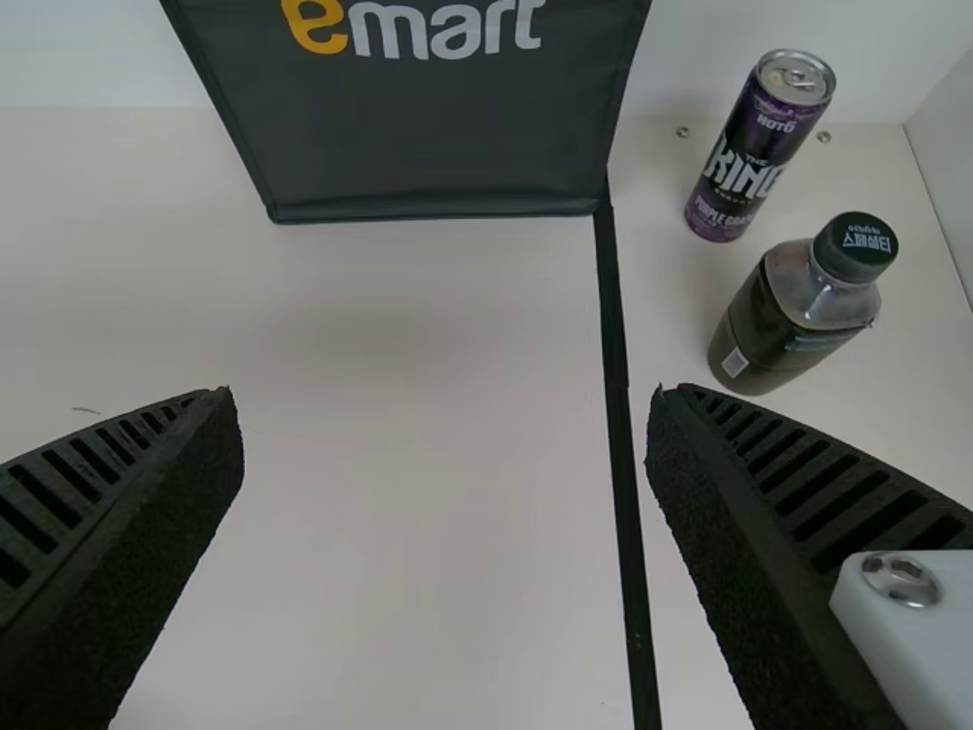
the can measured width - 52 mm
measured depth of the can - 428 mm
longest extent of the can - 155 mm
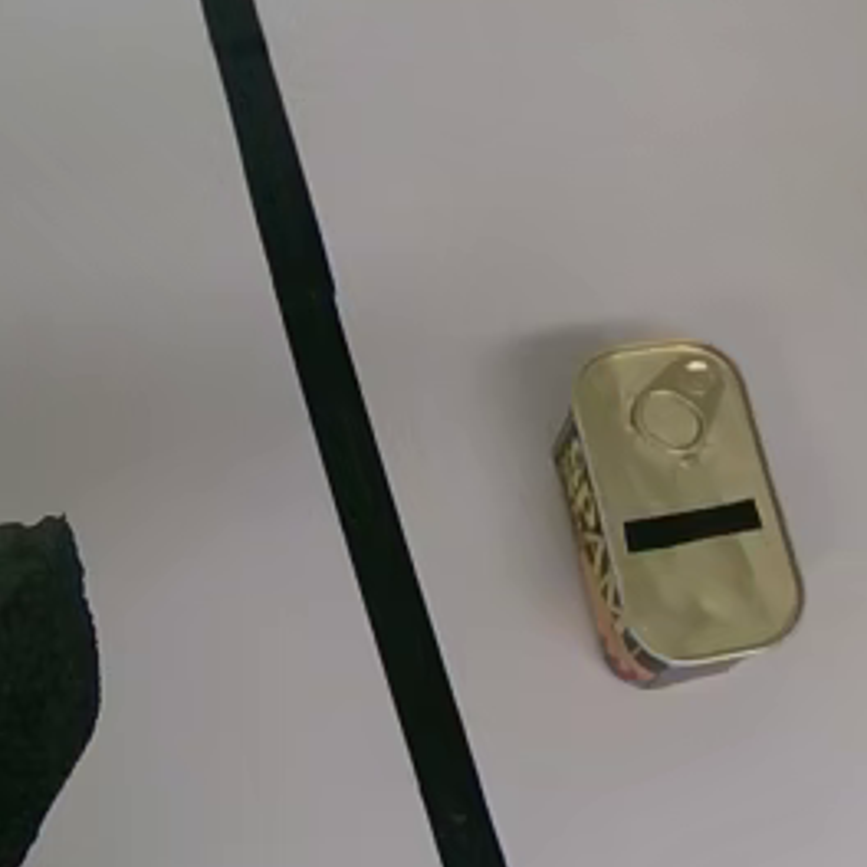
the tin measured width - 64 mm
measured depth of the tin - 388 mm
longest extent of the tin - 104 mm
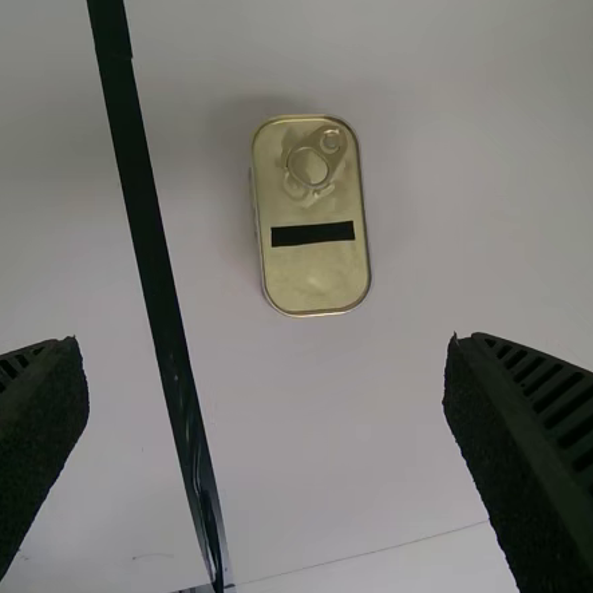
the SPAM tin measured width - 55 mm
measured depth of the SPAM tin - 267 mm
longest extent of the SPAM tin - 101 mm
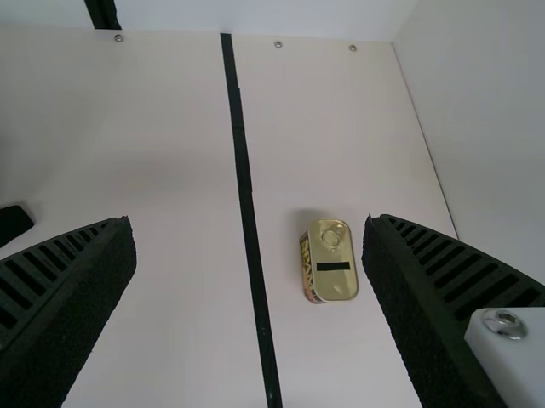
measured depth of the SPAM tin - 390 mm
